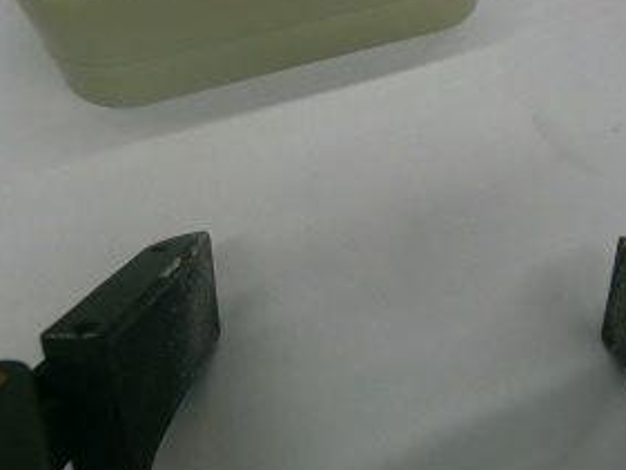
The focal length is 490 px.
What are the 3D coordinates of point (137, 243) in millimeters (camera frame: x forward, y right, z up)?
(115, -40, -2)

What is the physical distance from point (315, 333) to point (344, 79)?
0.071 metres

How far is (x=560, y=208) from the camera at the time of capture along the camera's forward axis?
0.109 m

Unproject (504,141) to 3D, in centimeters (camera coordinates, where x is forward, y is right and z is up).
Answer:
(11.9, 4.9, 2.4)

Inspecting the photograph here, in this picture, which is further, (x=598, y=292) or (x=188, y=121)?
(x=188, y=121)

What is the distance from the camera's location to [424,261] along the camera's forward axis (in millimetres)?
106

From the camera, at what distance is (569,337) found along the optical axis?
96mm

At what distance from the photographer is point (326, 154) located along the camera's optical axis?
0.121m

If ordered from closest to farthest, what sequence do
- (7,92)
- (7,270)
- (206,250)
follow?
(206,250) → (7,270) → (7,92)

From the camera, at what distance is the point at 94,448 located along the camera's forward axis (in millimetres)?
67

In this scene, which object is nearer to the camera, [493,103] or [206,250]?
[206,250]

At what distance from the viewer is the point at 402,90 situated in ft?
0.424

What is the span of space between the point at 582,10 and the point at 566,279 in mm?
91

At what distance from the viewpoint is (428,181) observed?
116mm

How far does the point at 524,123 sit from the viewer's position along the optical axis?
4.76 inches

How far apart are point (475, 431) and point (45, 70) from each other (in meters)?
0.145

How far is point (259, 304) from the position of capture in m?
0.105

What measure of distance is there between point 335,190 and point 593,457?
0.253 ft

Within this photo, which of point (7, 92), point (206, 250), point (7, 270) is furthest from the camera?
point (7, 92)

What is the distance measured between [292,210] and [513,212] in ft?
0.170

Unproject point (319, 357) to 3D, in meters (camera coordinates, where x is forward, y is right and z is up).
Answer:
(0.099, 0.002, -0.025)

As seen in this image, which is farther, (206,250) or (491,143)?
(491,143)

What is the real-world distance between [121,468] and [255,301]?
4.4 centimetres
